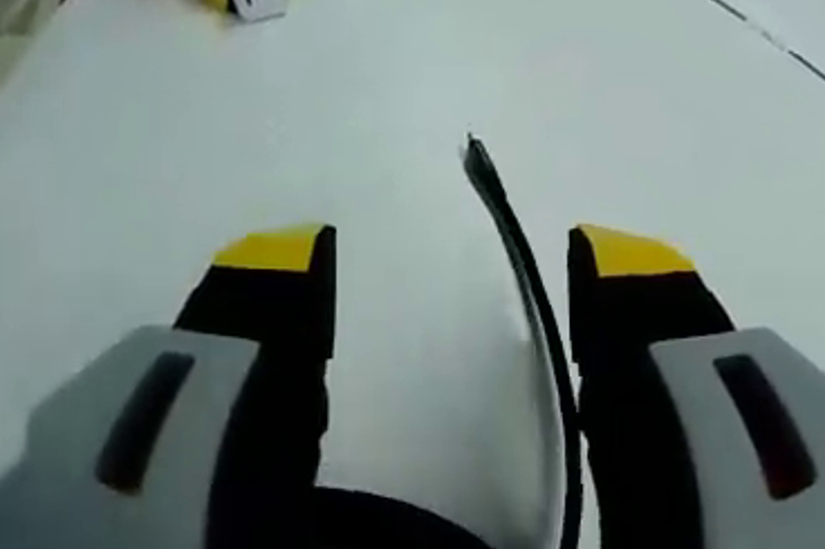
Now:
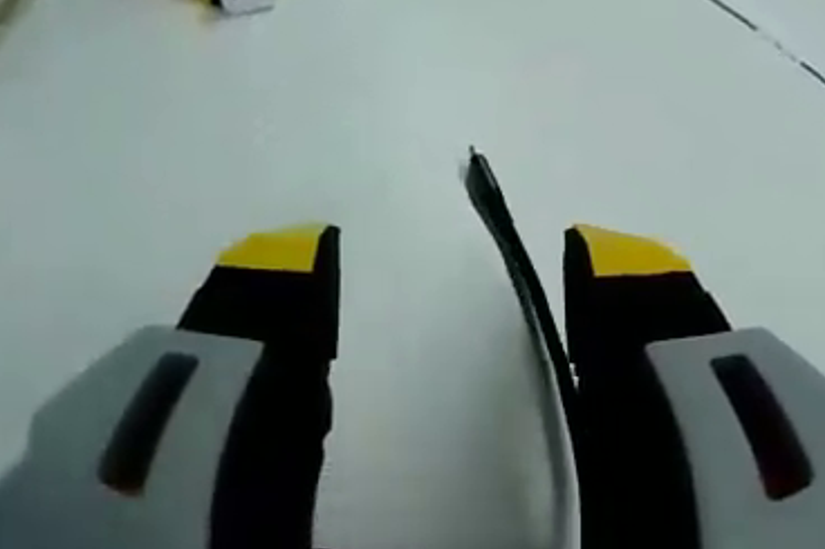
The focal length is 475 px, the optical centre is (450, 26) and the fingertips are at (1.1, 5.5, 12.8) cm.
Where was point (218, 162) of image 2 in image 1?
[235, 160]
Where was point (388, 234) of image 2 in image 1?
[393, 232]
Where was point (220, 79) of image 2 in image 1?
[237, 82]
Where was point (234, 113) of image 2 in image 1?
[250, 113]
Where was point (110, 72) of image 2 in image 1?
[132, 80]
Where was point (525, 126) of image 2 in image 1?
[525, 117]
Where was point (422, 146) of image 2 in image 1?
[428, 142]
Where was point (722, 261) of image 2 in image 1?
[722, 252]
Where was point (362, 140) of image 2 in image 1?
[370, 133]
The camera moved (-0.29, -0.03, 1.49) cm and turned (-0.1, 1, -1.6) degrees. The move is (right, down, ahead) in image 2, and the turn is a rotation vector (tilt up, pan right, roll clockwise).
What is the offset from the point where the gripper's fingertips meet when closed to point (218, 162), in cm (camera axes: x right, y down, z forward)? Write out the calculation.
Same point in image 1: (235, 160)
Lens distortion: too large to triangulate
Depth by eye ≈ 16.8 cm
Right of the camera ≈ -9.3 cm
Down from the camera ≈ 5.4 cm
Offset = (right, down, depth) − fingertips = (-9.3, 5.4, 16.8) − (1.1, 5.5, 12.8) = (-10.4, -0.1, 4.0) cm
Would closing now pinch that exact spot? no
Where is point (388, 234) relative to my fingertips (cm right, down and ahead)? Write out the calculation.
Same point in image 1: (393, 232)
Lens distortion: too large to triangulate
Depth by eye ≈ 15.1 cm
Right of the camera ≈ -2.1 cm
Down from the camera ≈ 7.1 cm
Offset = (right, down, depth) − fingertips = (-2.1, 7.1, 15.1) − (1.1, 5.5, 12.8) = (-3.2, 1.6, 2.3) cm
Would closing now pinch that exact spot? no
